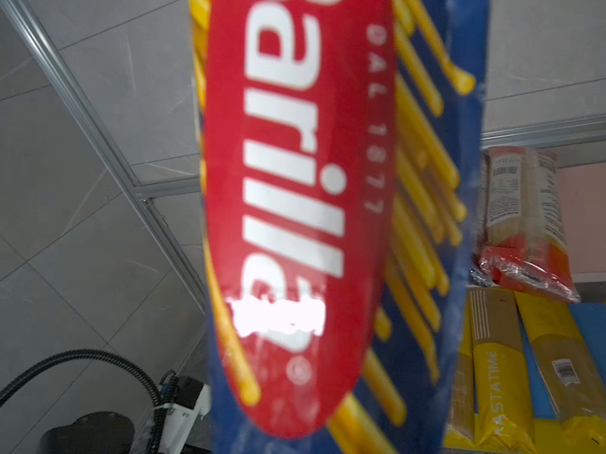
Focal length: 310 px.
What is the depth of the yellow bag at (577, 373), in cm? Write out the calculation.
Real size ~ 7.4 cm
Opposite edges: (546, 387), (595, 366)
Apparent size = sqrt((595 - 546)**2 + (387 - 366)**2) = 53 px
Depth = focal length * real size / apparent size = 310 * 7.4 / 53 = 43.3 cm
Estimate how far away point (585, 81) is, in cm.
47.5
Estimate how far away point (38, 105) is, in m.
0.669
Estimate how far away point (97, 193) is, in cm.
77.4
